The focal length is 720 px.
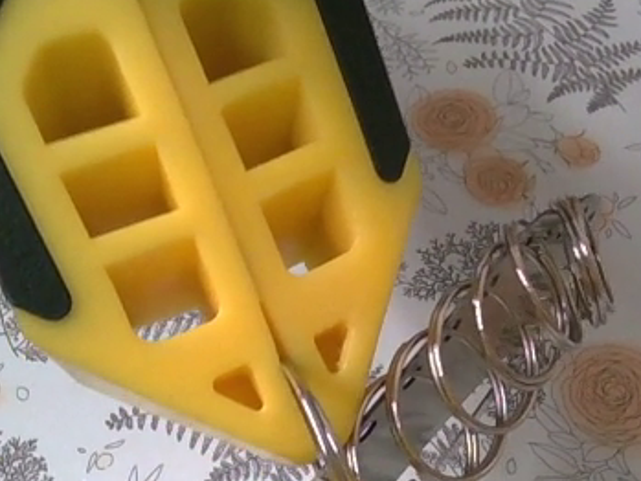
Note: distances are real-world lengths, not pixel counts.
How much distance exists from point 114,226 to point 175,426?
7.00 inches

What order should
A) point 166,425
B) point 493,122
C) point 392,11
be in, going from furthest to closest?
1. point 392,11
2. point 493,122
3. point 166,425

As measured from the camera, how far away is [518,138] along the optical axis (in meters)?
0.32

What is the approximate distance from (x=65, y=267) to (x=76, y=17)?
2.6 cm

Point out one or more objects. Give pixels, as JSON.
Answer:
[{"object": "keyring", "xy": [511, 329]}]

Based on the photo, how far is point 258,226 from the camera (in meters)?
0.09

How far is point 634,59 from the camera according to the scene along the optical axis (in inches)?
13.54

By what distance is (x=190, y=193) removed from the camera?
0.08m

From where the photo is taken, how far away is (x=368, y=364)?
9.0cm

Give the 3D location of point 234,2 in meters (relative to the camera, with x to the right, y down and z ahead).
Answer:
(-0.010, -0.027, 0.087)

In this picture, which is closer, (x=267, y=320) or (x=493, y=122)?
(x=267, y=320)

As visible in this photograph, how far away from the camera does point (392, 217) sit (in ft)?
0.30

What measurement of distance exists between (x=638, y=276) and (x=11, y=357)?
243 millimetres

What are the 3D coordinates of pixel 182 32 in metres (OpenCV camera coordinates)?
(-0.015, -0.023, 0.083)

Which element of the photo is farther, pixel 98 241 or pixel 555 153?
pixel 555 153

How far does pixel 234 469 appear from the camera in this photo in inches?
9.46

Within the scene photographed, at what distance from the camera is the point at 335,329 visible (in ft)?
0.29
